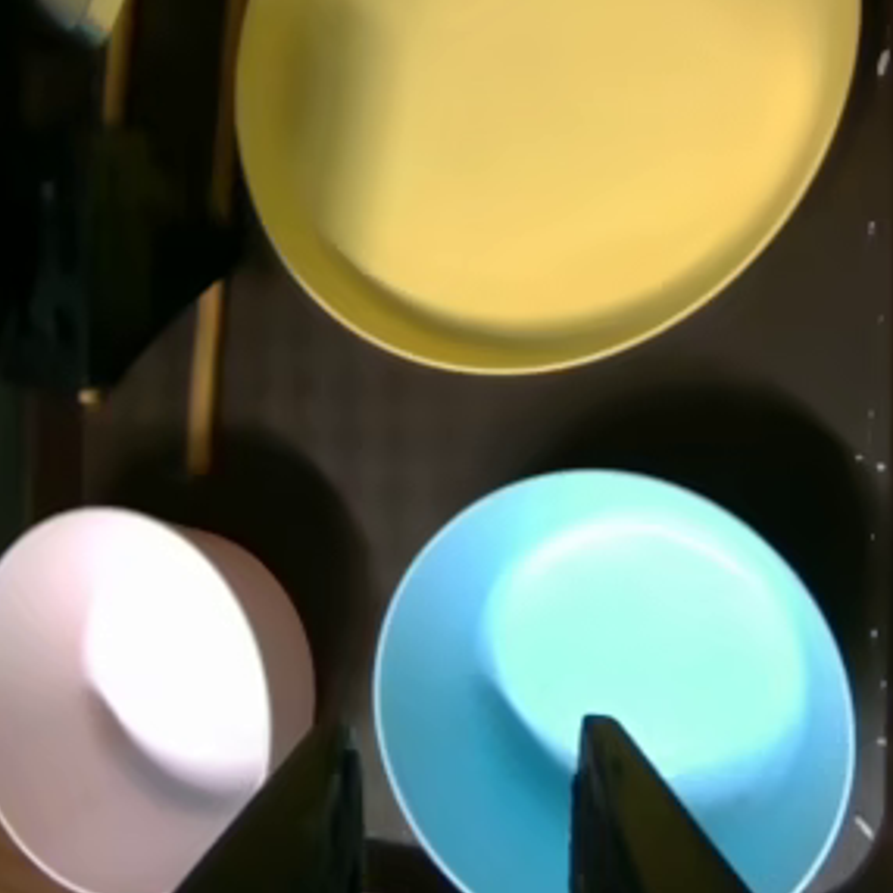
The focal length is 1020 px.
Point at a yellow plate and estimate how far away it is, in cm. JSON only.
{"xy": [547, 48], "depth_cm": 30.1}
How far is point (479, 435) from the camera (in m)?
0.310
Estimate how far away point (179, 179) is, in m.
0.353
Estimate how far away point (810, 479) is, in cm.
27.2
